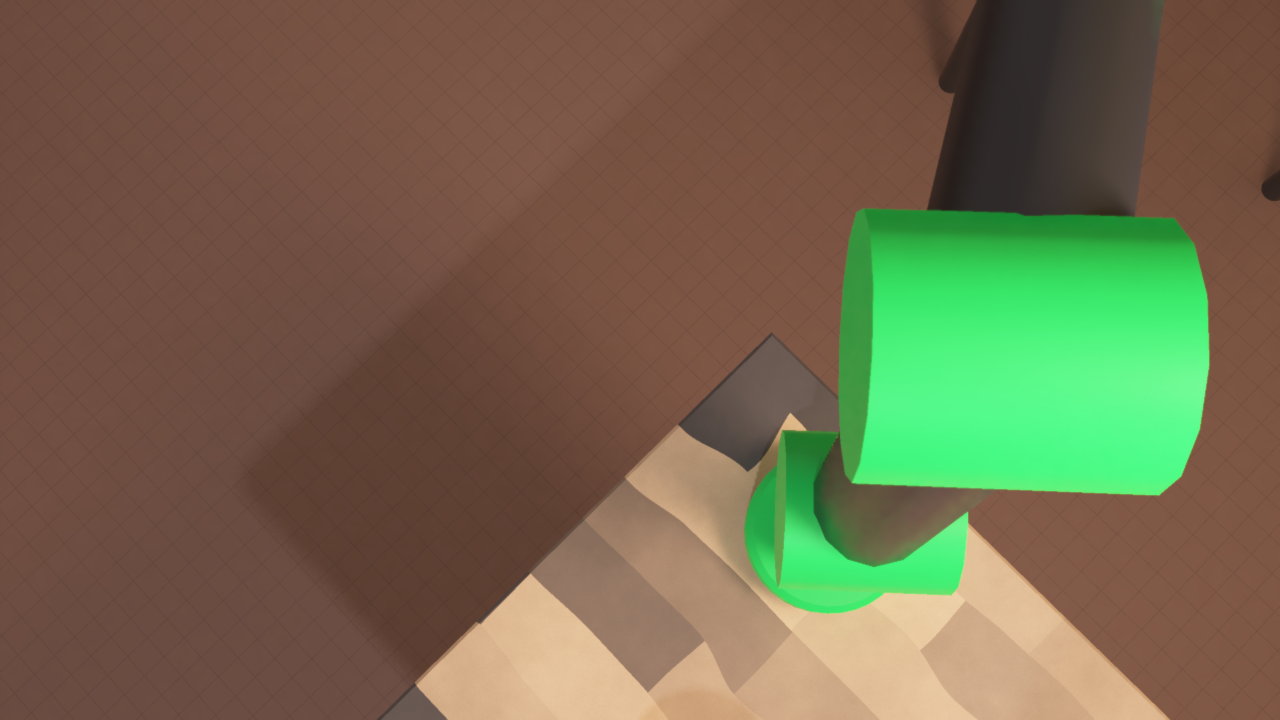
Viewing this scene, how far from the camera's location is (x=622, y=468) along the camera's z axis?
1.462 m

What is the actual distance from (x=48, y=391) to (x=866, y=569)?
121.5 cm

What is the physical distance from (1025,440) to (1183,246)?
0.191ft

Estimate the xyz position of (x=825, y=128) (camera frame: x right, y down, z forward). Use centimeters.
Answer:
(21.3, -26.6, 152.4)

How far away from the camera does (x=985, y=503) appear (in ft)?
4.731

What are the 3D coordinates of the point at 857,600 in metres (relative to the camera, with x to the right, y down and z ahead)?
(0.118, 0.131, 0.720)

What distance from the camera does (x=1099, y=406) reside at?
0.301m

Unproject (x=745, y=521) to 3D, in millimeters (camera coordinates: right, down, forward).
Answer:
(60, 91, 751)

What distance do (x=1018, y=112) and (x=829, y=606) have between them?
1.400 ft

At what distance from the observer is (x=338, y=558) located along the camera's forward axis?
1.455 m

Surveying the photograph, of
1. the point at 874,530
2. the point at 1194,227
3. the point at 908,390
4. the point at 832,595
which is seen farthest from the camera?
the point at 1194,227

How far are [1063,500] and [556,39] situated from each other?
0.777 metres

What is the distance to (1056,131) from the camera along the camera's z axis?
1.101 feet

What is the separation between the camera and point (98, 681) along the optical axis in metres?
1.440

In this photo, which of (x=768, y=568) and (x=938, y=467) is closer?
(x=938, y=467)

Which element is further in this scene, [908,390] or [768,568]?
[768,568]

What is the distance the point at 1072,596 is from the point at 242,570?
0.901 meters

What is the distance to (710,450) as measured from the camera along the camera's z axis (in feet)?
2.534

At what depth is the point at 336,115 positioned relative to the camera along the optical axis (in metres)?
1.547

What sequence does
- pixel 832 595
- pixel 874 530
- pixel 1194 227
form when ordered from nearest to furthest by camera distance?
pixel 874 530 < pixel 832 595 < pixel 1194 227

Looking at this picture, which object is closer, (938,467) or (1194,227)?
(938,467)

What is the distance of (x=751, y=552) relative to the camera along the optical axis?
73.0 cm

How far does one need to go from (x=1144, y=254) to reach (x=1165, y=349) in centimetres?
2.4
